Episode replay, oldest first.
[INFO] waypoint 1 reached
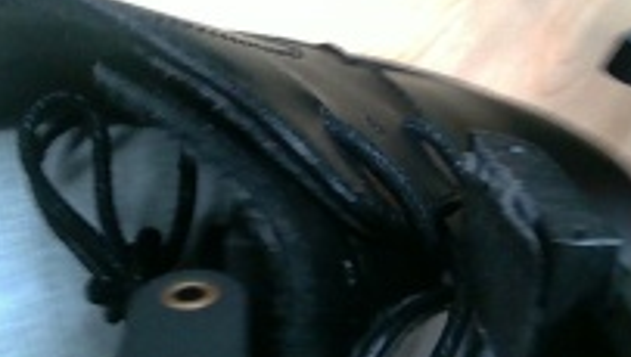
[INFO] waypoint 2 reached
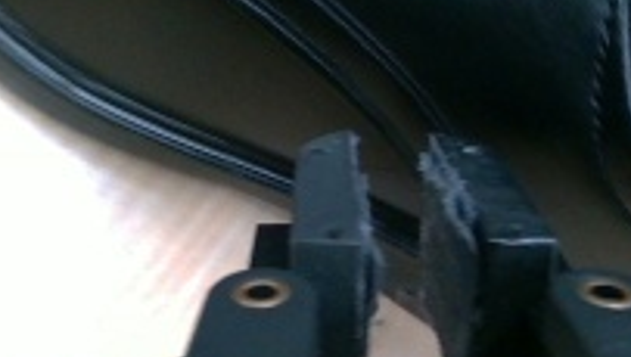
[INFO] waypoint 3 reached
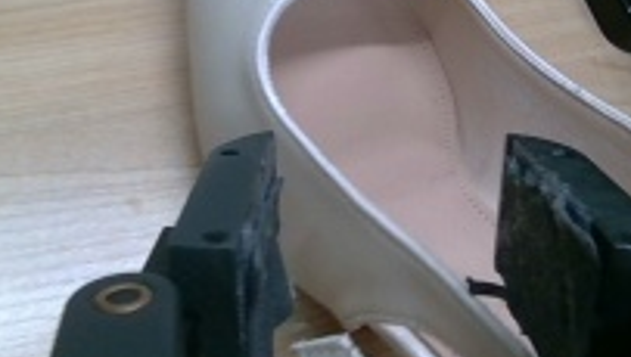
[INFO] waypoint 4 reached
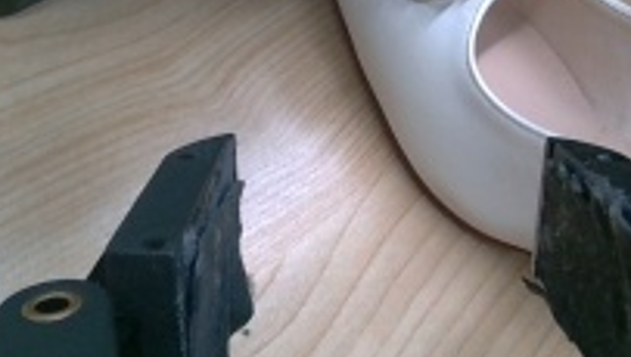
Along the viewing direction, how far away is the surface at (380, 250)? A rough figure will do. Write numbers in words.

one hundred eighty-six millimetres

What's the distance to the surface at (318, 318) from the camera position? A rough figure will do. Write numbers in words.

one hundred seventy-one millimetres

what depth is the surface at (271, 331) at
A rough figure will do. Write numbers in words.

one hundred sixty-six millimetres

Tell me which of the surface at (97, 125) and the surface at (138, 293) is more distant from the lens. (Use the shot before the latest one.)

the surface at (97, 125)

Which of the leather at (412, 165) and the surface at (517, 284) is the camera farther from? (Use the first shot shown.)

the leather at (412, 165)

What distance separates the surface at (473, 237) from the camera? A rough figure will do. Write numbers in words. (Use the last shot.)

one hundred ninety-nine millimetres

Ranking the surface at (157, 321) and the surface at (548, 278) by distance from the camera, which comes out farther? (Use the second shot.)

the surface at (157, 321)

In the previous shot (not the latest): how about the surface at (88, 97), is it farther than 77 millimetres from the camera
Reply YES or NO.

YES

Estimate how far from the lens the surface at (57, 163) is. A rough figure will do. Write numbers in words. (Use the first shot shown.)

one hundred sixty-two millimetres

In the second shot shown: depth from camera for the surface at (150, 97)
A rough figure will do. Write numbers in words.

one hundred forty-four millimetres

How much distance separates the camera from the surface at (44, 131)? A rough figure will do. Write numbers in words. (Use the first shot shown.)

one hundred fifty-four millimetres

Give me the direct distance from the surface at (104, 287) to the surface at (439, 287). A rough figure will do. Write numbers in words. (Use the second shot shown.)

eighty-one millimetres

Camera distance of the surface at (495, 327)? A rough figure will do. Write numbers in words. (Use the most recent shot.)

one hundred eighty-eight millimetres

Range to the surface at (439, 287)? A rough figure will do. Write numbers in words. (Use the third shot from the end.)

ninety-three millimetres

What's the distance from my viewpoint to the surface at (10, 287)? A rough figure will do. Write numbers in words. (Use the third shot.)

one hundred fifty-one millimetres

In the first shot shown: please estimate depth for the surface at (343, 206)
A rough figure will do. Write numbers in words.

ninety-two millimetres

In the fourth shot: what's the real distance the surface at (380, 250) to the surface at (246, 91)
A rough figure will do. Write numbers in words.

fifty-nine millimetres

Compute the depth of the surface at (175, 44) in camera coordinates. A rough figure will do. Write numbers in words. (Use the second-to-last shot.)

one hundred eighty-six millimetres

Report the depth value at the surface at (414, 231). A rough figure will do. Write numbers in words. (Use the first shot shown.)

ninety-nine millimetres

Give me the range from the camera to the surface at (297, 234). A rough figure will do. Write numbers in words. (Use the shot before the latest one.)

one hundred forty-nine millimetres

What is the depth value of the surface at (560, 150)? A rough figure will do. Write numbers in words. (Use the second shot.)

one hundred three millimetres

